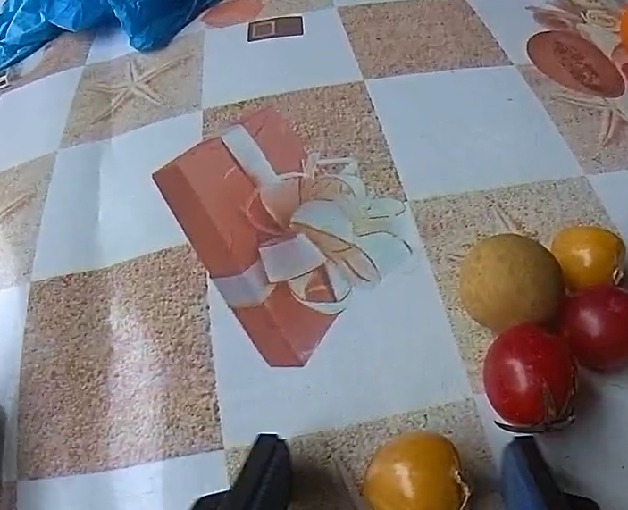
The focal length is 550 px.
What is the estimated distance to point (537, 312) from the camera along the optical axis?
0.12 metres

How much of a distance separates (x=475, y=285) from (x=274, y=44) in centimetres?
15.6

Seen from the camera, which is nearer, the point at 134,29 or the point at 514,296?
the point at 514,296

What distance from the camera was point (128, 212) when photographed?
0.18m

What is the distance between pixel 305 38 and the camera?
0.23m

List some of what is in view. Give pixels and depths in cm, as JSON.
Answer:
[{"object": "yellow fruit", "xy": [416, 483], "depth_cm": 9.9}]

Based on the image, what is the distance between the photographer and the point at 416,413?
5.05 inches

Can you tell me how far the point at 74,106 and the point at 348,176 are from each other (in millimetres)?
135

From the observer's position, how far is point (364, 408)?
13.1 centimetres

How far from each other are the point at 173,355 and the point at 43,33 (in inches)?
8.88

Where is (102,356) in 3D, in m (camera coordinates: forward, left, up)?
(0.149, 0.062, -0.028)

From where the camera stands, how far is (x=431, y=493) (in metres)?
0.10

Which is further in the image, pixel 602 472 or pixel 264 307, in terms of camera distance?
pixel 264 307

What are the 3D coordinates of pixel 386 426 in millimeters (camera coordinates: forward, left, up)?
(127, -17, -41)

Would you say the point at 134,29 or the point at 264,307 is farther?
the point at 134,29

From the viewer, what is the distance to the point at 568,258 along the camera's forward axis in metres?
0.14

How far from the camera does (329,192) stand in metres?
0.17

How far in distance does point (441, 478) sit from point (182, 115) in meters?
0.17
